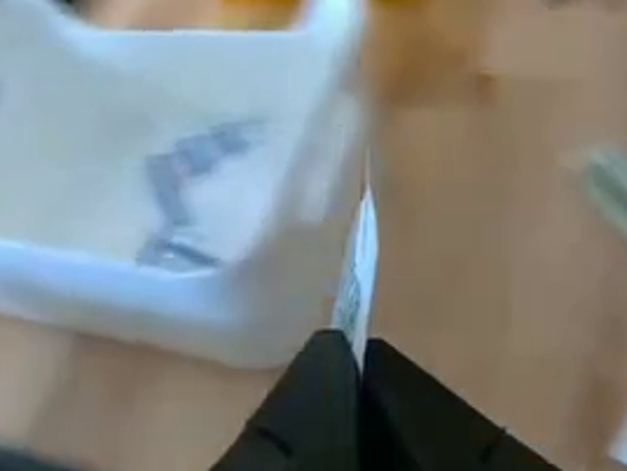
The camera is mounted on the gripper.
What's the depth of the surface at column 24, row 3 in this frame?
0.354 metres.

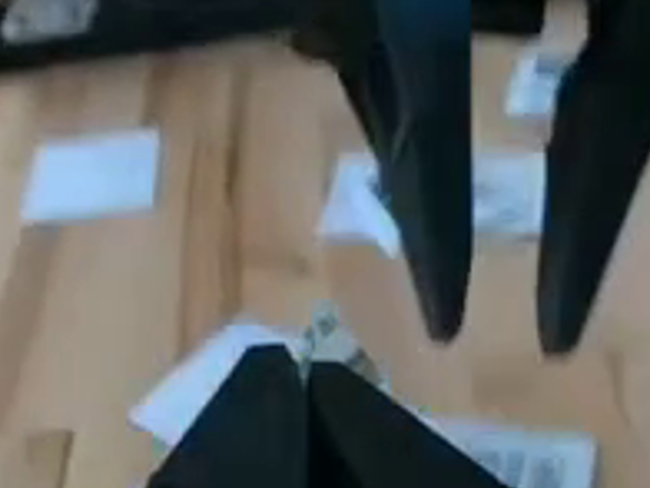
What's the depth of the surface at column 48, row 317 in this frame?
0.408 metres.

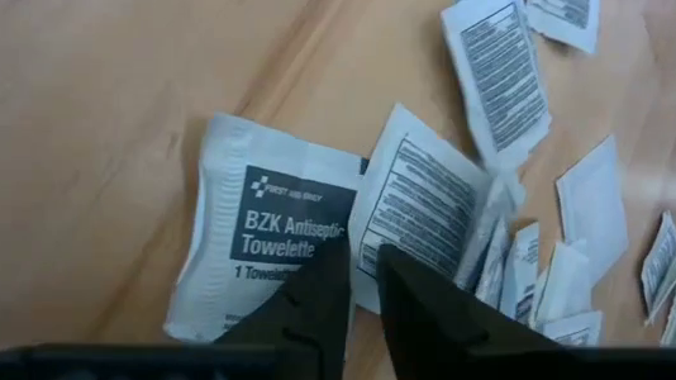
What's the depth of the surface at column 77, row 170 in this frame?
0.074 metres.

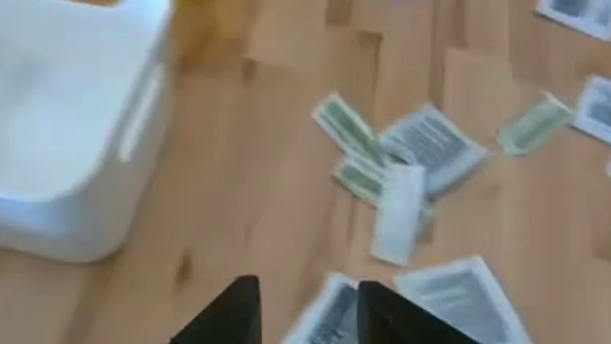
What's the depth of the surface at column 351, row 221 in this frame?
0.299 metres.

